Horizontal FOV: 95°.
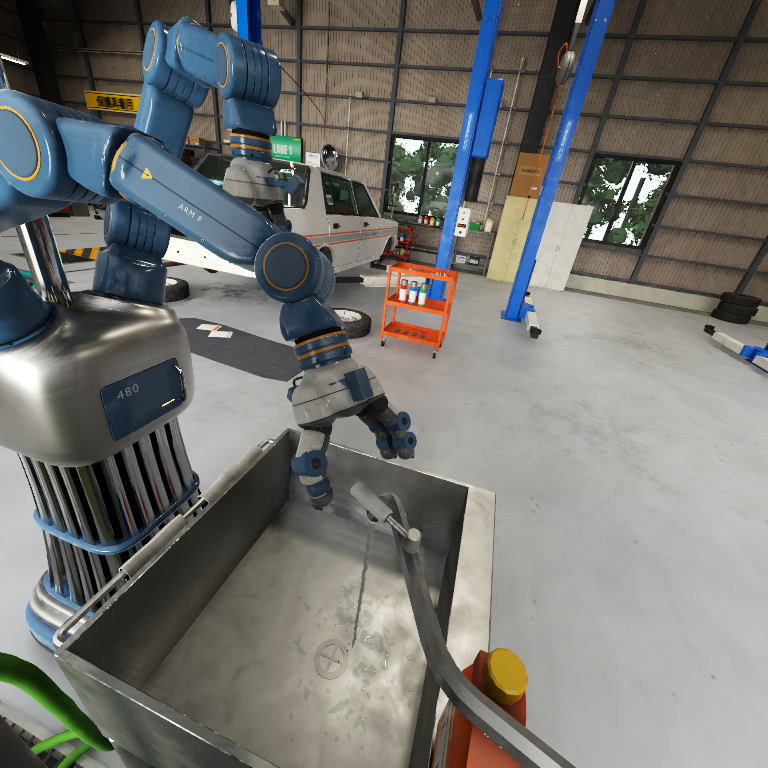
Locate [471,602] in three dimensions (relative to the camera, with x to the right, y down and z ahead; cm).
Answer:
(13.4, 33.4, 53.1)

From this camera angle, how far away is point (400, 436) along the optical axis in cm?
40.8

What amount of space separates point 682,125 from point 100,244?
36.807 ft

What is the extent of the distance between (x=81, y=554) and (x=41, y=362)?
567 mm

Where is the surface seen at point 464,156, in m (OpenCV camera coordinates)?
(1.042, -2.946, 4.495)

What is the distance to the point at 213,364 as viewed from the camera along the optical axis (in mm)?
2780

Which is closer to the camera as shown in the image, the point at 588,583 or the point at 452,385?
the point at 588,583

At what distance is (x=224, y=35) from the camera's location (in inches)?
17.30

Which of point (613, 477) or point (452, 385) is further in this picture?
point (452, 385)

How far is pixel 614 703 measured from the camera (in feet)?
3.647

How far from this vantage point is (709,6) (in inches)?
239.42

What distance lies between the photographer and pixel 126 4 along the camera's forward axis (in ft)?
29.370

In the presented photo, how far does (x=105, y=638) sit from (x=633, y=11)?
34.611 feet

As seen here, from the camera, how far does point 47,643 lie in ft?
3.260

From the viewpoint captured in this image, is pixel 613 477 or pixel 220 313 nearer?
pixel 613 477

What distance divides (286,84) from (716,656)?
11725 mm

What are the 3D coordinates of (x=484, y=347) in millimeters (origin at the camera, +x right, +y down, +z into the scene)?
(1135, -412, 3920)

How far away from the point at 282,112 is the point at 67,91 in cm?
735.5

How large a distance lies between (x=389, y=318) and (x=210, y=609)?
3.990m

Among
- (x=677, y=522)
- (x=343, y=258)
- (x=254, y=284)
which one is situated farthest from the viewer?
(x=254, y=284)

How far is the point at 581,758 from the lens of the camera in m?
0.987

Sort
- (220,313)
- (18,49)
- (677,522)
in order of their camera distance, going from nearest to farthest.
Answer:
(677,522), (220,313), (18,49)

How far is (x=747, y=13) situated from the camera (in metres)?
5.981
